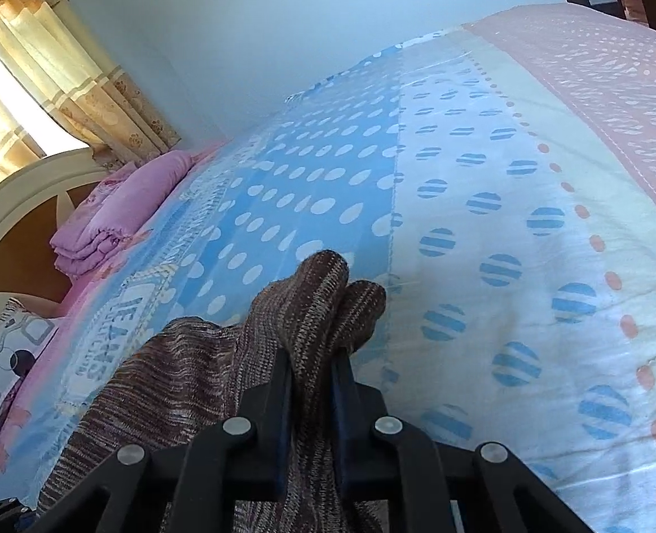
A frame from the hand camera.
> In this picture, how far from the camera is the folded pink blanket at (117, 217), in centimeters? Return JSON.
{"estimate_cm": 95.4}
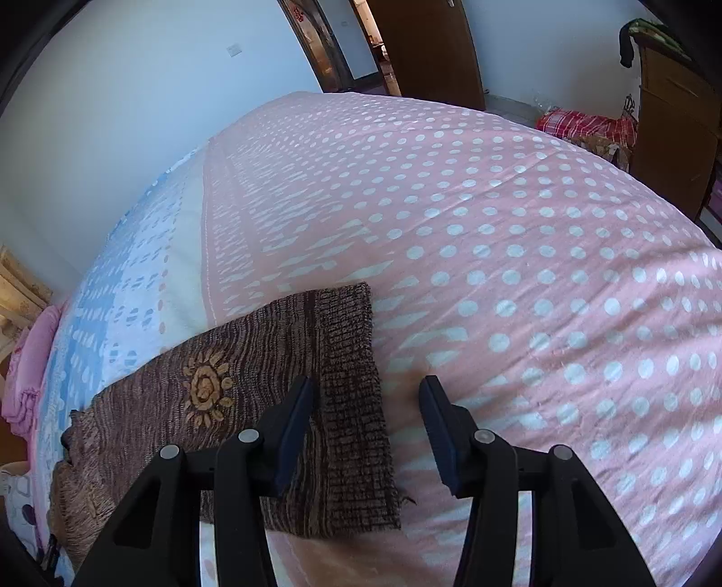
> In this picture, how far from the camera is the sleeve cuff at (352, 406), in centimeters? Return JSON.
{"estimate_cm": 12.6}
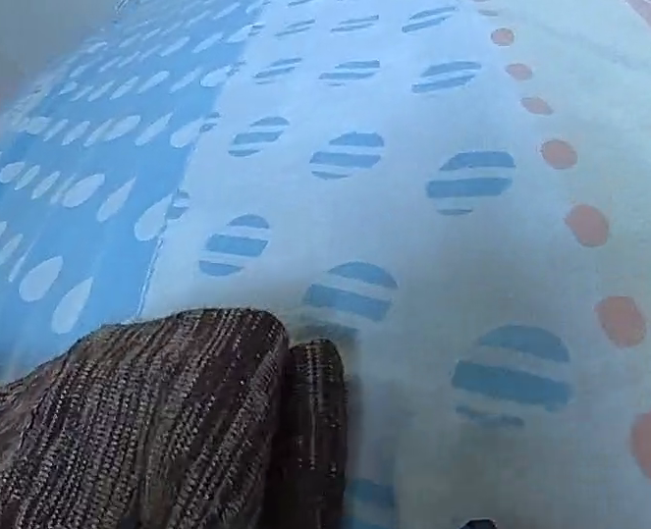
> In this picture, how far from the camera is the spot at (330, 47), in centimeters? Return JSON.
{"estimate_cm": 31.8}
